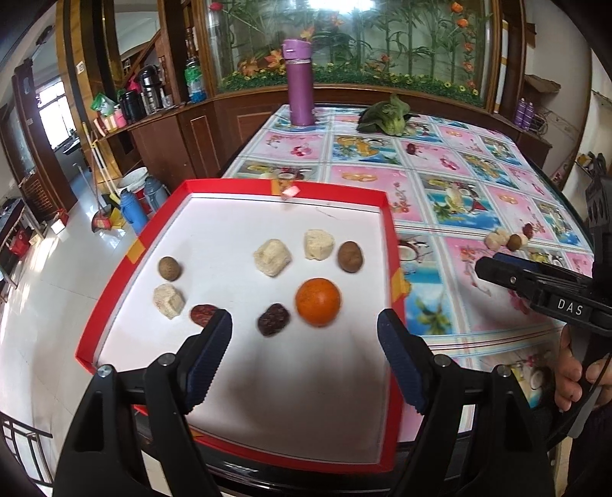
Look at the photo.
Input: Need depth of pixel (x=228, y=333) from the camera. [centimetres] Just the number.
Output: 10.6
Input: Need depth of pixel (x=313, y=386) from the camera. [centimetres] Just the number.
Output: 14.3
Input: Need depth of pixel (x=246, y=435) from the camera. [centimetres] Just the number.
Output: 11.9
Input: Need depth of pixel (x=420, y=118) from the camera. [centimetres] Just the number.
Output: 53.3
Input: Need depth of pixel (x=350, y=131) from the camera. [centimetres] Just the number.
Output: 47.2
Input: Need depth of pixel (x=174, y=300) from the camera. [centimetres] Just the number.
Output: 17.5
